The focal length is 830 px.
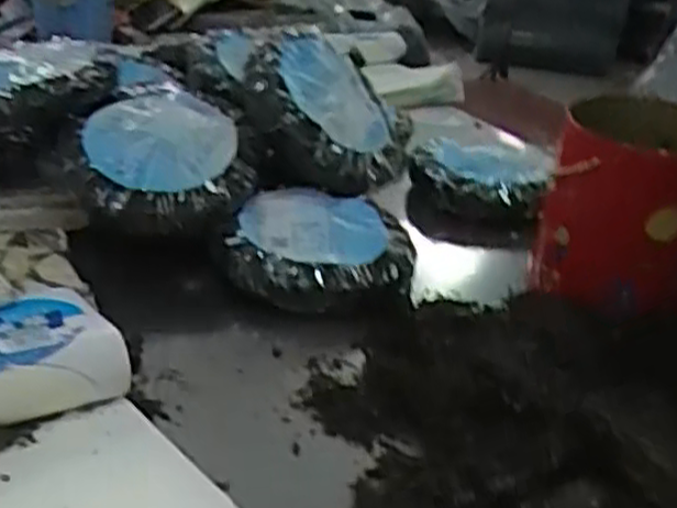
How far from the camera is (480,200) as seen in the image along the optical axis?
3.263 feet

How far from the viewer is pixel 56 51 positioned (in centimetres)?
85.3

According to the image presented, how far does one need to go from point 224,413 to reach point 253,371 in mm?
57

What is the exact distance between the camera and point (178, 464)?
0.55m

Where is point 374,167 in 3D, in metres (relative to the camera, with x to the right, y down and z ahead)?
(0.039, -0.094, 0.907)

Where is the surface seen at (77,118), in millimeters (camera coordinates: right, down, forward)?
(-256, -133, 808)

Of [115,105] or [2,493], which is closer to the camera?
[2,493]

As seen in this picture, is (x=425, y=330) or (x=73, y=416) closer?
(x=73, y=416)

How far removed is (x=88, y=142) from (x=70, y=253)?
116 mm

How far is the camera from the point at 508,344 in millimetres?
701

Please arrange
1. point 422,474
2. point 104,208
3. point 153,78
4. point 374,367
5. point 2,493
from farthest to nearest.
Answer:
point 153,78, point 104,208, point 374,367, point 422,474, point 2,493

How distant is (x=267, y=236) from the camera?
0.82 m

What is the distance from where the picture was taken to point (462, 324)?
2.532ft

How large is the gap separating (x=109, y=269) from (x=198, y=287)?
89mm

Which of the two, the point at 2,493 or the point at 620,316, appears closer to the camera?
the point at 2,493

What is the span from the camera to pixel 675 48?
263.6cm

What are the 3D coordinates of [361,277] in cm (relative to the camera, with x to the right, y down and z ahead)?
(2.1, 2.2, 79.2)

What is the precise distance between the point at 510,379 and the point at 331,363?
0.15 m

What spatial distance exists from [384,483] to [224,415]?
0.451ft

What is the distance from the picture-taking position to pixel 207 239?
2.641 feet

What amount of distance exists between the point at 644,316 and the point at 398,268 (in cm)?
22.6

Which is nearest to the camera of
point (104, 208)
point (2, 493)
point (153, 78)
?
point (2, 493)

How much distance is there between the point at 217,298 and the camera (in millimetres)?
830
